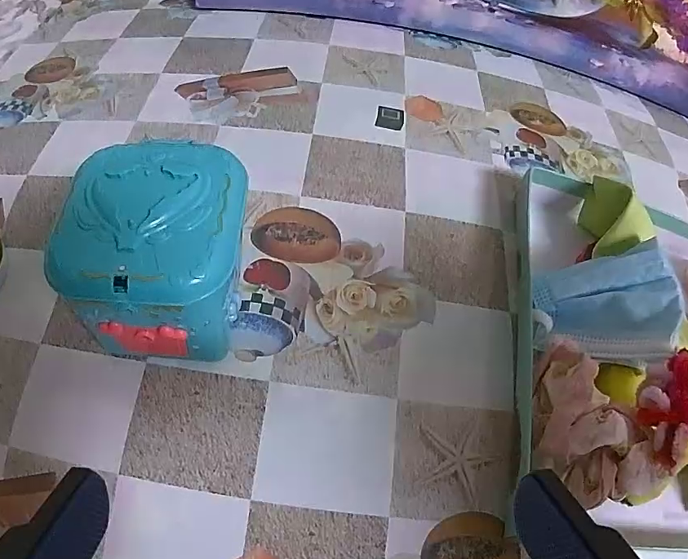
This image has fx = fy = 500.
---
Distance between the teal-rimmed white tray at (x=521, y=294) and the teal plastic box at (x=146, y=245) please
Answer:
Around 203 mm
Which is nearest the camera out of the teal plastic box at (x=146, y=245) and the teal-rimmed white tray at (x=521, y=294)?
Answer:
The teal plastic box
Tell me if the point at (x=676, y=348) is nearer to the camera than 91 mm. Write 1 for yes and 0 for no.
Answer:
0
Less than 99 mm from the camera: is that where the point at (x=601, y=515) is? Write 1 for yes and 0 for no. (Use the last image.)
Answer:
0
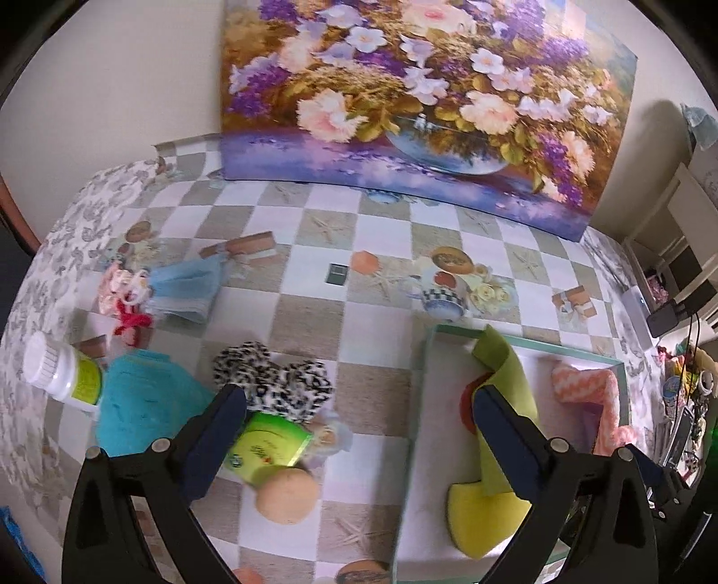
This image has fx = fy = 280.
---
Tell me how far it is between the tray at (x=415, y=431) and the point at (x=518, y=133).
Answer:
Around 376 mm
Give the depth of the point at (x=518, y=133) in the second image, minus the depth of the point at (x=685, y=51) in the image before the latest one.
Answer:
-144 mm
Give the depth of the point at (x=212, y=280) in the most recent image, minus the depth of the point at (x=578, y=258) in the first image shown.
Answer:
-62 mm
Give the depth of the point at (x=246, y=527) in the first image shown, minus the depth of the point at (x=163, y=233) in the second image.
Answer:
-88 mm
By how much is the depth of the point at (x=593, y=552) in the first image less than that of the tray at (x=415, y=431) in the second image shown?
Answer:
134 mm
